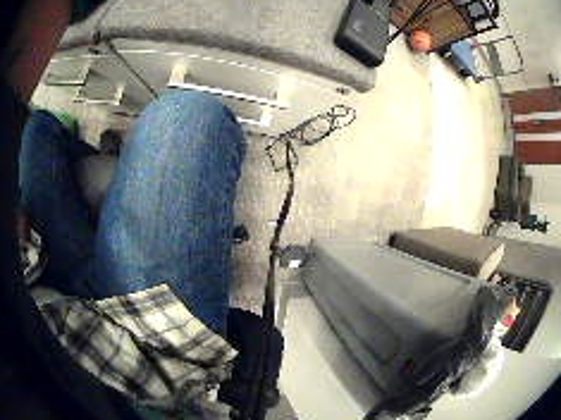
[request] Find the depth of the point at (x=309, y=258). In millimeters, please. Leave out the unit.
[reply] 795
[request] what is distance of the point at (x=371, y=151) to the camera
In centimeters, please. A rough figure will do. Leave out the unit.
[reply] 82
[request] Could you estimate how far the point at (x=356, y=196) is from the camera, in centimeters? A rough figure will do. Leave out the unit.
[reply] 85
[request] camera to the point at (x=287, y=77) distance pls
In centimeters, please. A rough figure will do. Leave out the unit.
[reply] 20
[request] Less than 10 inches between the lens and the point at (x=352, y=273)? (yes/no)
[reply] No
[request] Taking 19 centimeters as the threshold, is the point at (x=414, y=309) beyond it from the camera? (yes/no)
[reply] Yes
